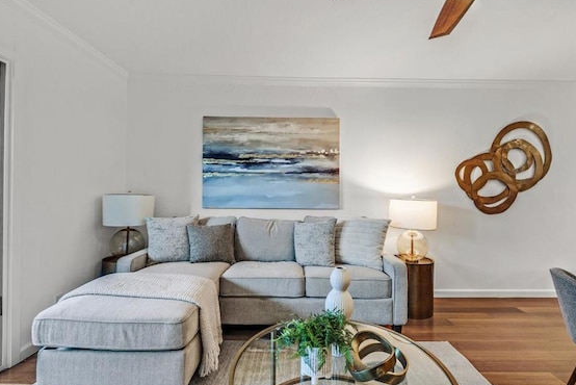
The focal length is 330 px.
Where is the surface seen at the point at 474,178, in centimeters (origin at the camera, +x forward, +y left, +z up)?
(362, -207, 16)

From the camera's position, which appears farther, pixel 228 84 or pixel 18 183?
pixel 228 84

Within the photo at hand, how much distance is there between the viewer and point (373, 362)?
1578 millimetres

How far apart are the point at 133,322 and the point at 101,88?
7.98 feet

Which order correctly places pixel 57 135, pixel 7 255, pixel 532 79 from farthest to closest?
pixel 532 79, pixel 57 135, pixel 7 255

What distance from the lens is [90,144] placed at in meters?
3.08

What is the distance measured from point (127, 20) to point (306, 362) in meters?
2.57

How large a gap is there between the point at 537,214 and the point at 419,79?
78.2 inches

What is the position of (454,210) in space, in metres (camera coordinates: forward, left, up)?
(3.64, -1.86, -0.20)

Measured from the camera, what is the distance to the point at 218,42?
9.04 ft

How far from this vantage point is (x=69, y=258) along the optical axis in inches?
110

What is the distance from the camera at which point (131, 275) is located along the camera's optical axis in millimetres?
2422

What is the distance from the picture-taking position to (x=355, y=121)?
12.1 feet

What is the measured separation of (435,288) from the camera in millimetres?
3664

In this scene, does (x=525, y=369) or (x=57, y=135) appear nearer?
(x=525, y=369)

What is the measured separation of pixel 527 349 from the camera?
2.50 meters

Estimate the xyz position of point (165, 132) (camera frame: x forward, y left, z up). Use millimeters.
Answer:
(3697, 1359, 668)

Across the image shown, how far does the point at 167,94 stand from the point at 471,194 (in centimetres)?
354

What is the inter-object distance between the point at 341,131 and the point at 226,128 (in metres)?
1.28

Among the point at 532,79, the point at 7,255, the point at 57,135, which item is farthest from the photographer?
the point at 532,79

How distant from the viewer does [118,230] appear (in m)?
3.50

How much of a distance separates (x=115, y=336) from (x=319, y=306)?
1.50 m

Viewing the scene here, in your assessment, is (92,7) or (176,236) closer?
(92,7)
